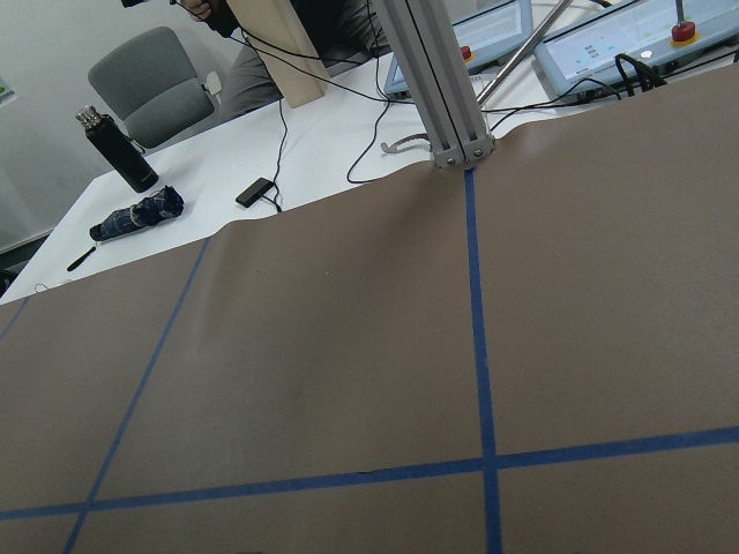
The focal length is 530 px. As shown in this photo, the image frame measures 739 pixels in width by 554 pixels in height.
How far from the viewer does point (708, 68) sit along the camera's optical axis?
0.64m

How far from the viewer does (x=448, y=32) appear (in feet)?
1.73

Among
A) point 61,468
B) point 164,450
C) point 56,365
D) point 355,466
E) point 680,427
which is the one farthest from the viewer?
point 56,365

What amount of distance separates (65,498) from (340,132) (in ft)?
2.31

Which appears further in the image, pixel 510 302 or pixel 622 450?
pixel 510 302

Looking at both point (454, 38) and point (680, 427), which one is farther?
point (454, 38)

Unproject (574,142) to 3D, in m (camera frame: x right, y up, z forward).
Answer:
(0.204, 0.132, 0.531)

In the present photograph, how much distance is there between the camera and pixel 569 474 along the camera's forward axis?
0.34 m

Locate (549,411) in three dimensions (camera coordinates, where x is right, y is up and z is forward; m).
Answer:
(0.123, -0.094, 0.367)

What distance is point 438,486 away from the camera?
36.6 cm

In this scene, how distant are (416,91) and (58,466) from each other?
0.54 meters

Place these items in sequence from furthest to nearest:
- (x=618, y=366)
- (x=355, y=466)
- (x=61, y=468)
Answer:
(x=61, y=468) → (x=355, y=466) → (x=618, y=366)

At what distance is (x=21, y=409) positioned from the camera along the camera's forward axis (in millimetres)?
644

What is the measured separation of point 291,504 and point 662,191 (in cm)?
39.3

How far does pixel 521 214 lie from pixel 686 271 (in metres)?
0.15

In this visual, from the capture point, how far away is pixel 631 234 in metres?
0.43

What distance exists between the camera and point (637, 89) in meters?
0.65

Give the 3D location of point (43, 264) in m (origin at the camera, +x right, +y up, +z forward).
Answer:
(-0.704, 0.022, 1.146)

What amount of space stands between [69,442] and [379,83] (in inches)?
31.03

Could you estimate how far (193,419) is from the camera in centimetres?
50.8

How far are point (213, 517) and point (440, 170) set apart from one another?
0.41 m

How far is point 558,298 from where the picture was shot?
1.385 feet

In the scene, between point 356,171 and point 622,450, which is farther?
point 356,171
